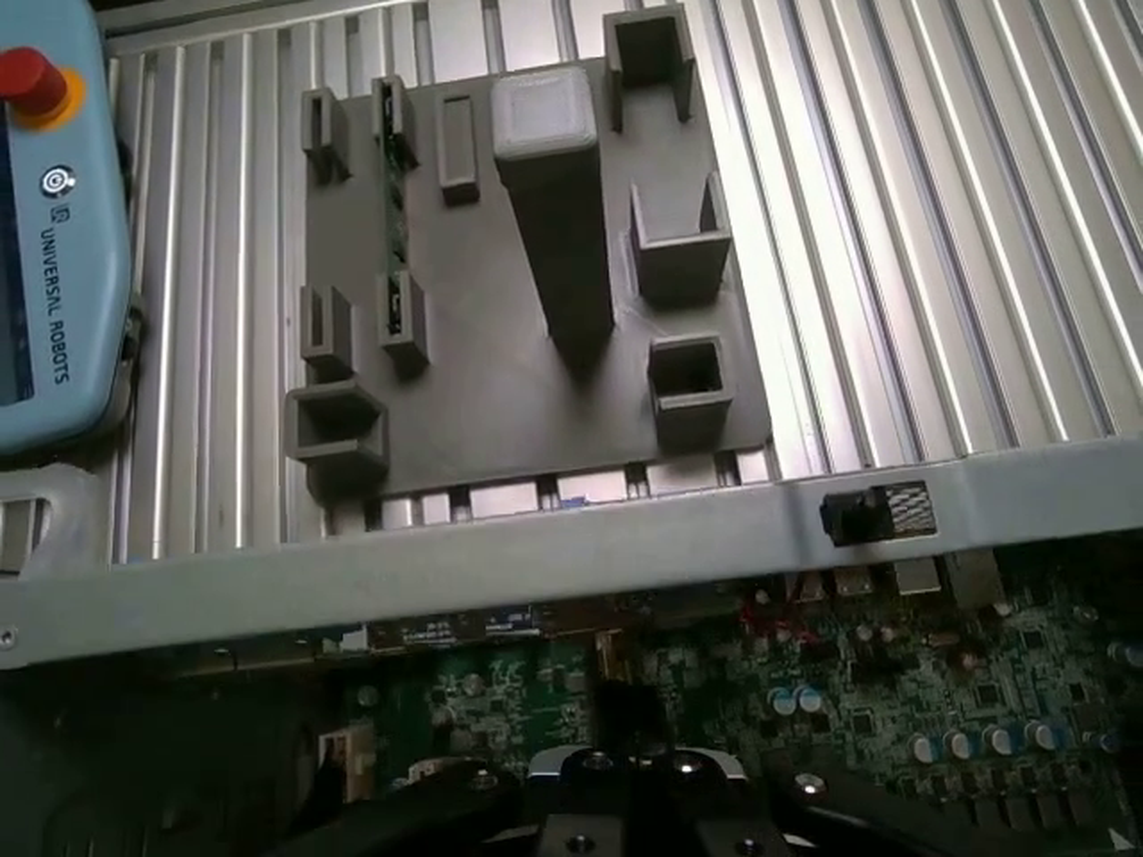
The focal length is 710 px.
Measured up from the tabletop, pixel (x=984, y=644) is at 24mm.
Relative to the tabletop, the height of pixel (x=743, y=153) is 0mm.
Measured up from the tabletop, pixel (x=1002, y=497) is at 173mm.
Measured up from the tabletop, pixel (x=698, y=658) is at 22mm.
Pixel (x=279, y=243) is 0mm above the tabletop.
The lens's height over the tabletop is 302mm.
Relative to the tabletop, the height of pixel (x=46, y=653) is 173mm.
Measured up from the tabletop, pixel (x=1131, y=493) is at 173mm.
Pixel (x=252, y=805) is 70mm above the tabletop.
